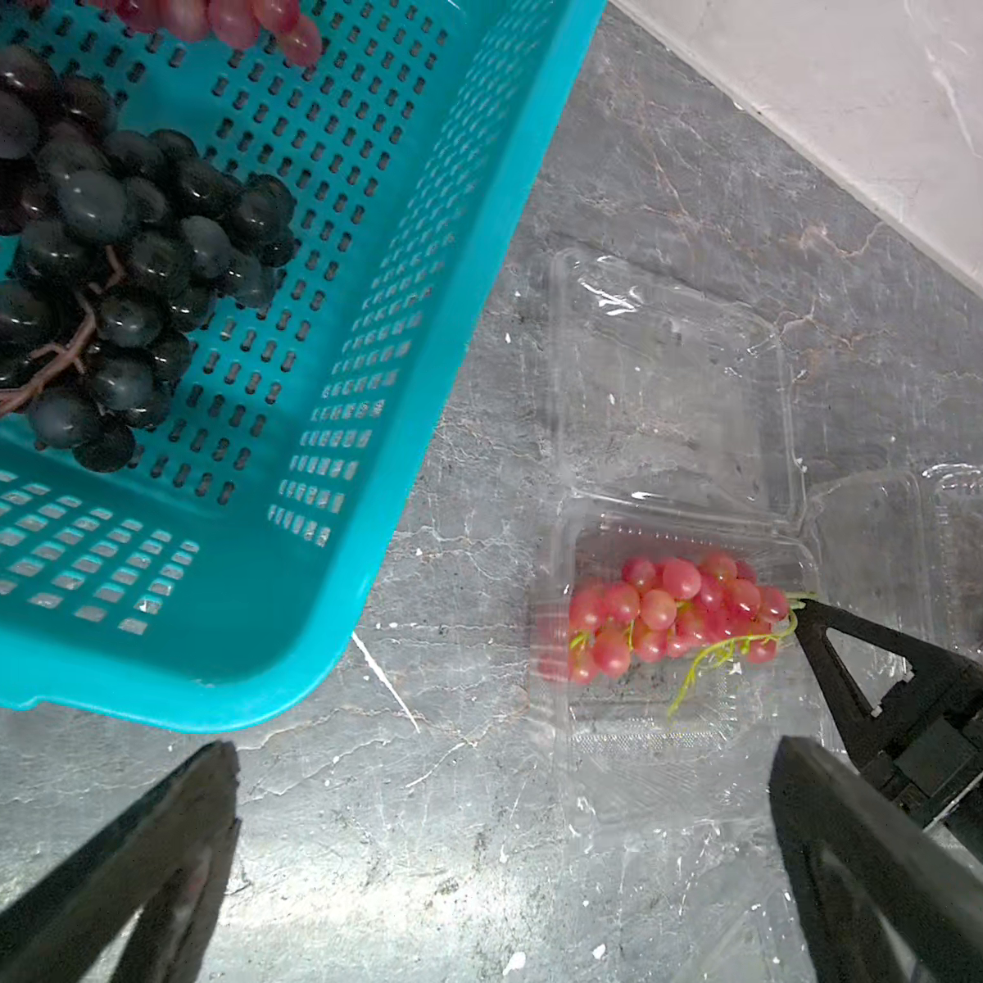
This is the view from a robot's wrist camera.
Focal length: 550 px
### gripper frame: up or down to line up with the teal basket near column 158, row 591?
down

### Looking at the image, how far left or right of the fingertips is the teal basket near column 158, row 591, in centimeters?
left by 10.9 cm

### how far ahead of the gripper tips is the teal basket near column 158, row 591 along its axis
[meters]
0.075 m

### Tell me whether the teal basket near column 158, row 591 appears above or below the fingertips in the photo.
above

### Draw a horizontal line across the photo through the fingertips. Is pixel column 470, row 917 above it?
no

